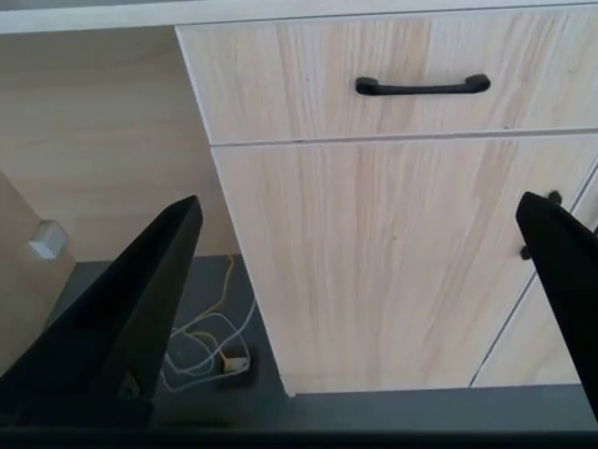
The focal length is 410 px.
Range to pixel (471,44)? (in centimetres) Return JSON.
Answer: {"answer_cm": 33.7}
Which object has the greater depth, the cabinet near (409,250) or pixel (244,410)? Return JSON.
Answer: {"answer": "pixel (244,410)"}
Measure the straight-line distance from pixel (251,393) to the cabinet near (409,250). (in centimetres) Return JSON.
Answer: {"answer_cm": 79.9}
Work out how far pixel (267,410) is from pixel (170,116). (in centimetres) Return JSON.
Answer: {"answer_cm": 81.9}
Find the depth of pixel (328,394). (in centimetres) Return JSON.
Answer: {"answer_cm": 112.1}
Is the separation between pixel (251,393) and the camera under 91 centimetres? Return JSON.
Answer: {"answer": false}
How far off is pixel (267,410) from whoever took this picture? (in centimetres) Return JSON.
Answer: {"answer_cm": 113.4}
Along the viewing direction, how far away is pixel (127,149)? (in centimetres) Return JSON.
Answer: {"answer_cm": 111.5}
